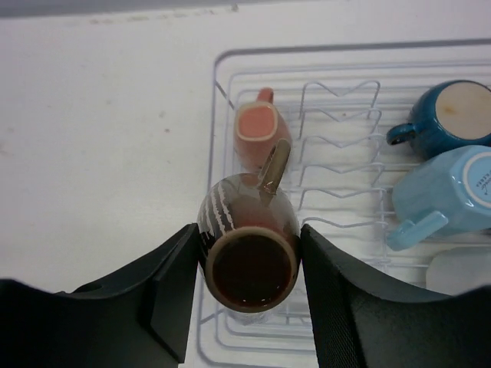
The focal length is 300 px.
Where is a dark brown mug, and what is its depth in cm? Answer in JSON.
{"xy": [249, 260], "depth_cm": 12.7}
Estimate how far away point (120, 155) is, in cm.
42.9
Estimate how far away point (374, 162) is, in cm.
38.0
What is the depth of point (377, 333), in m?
0.060
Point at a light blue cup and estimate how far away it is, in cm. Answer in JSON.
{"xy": [442, 199], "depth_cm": 25.9}
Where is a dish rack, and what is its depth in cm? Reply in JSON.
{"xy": [341, 95], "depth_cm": 40.8}
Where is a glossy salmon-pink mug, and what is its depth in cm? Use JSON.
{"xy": [259, 126], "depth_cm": 29.4}
